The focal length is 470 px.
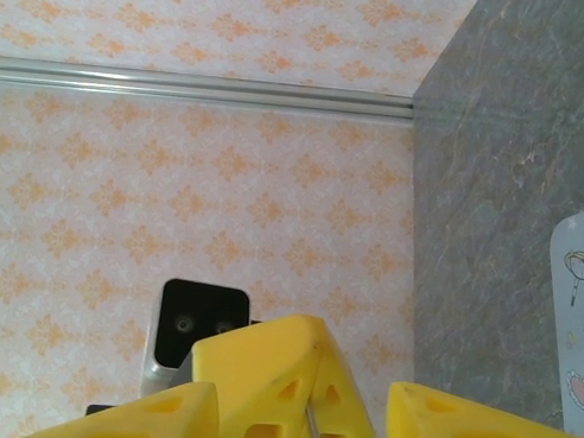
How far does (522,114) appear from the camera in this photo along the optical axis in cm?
40.3

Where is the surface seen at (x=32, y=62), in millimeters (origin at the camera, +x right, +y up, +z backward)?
(-407, 246, -735)

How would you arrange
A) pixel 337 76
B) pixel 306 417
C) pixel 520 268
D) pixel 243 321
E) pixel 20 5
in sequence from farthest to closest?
pixel 337 76 → pixel 20 5 → pixel 520 268 → pixel 243 321 → pixel 306 417

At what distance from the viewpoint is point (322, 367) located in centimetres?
11.2

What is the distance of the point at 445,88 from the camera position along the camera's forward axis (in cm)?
58.8

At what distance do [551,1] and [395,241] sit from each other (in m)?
0.430

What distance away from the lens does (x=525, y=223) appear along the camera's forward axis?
0.384 meters

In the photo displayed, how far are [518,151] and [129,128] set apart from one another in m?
0.581

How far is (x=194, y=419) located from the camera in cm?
7.7

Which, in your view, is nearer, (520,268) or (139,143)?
(520,268)

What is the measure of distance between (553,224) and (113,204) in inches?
23.89

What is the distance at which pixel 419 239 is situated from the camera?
0.638m

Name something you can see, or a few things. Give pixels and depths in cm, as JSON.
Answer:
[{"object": "key", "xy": [312, 430], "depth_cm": 11.3}]

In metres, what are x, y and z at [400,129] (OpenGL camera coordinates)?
(0.184, 0.150, -0.784)

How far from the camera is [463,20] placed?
1.832ft

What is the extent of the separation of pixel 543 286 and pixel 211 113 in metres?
0.573

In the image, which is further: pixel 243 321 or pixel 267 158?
pixel 267 158

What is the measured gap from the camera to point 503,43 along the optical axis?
0.445 meters
